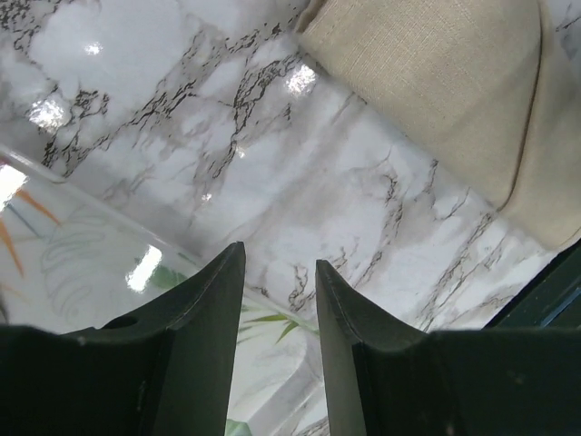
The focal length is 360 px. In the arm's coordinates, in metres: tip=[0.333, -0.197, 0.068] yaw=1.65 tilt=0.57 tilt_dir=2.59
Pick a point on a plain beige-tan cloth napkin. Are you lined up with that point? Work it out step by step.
Plain beige-tan cloth napkin: pixel (470, 76)
Spot straight below the gripper: (247, 220)
Offset right in the picture ≈ 0.105 m
Offset up in the picture ≈ 0.072 m
Picture right, in the arm's axes = (cos(yaw), sin(yaw)) = (cos(1.65), sin(1.65)) = (-0.079, 0.997)
Picture up, in the arm's axes = (-sin(yaw), cos(yaw)) = (-0.997, -0.079)
Move = offset right * picture right + offset up * picture up = 0.105 * (-0.079, 0.997) + 0.072 * (-0.997, -0.079) = (-0.080, 0.099) m
Goal = tip + move = (0.333, -0.197) + (-0.080, 0.099) = (0.253, -0.098) m
Length of the move = sqrt((-0.080)^2 + 0.099^2) = 0.127 m
Lined up (within 0.02 m)? 0.127 >= 0.02, so no
